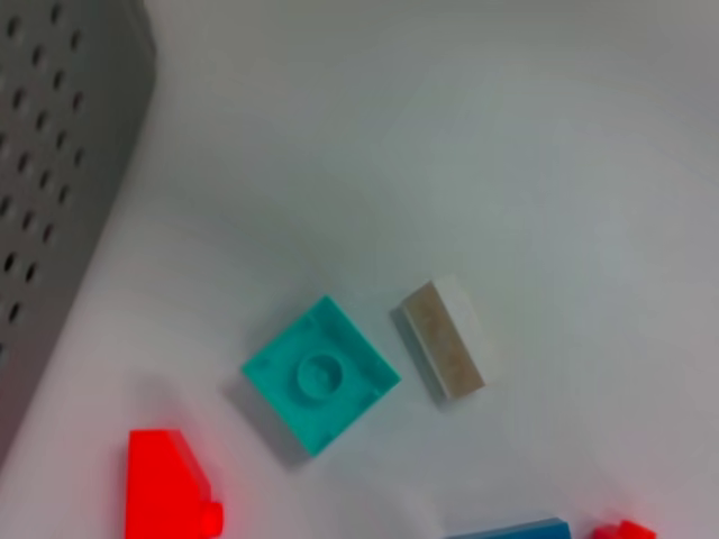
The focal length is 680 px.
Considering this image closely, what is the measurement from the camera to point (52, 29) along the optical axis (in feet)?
0.473

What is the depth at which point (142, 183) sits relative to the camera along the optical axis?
0.206 m

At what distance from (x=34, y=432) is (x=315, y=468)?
7.9 centimetres

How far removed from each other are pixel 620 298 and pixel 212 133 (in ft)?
0.428

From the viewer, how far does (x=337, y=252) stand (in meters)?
0.202

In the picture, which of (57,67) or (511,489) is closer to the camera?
(57,67)

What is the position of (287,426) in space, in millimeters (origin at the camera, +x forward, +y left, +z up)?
(193, 18, -43)

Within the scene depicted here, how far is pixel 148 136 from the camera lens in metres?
0.209

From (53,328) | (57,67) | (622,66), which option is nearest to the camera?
(57,67)

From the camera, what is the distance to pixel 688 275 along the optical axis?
20.0 cm

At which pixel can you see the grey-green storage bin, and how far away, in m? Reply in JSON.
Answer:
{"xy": [56, 167], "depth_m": 0.161}

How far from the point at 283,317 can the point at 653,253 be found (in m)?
0.109

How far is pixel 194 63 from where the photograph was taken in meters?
0.213

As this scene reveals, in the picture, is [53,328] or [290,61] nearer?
[53,328]

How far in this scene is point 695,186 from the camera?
205mm

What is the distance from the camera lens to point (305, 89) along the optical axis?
21.2 cm

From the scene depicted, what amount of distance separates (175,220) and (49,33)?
0.070 metres

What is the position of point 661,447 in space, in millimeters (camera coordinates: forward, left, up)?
(191, -86, -48)
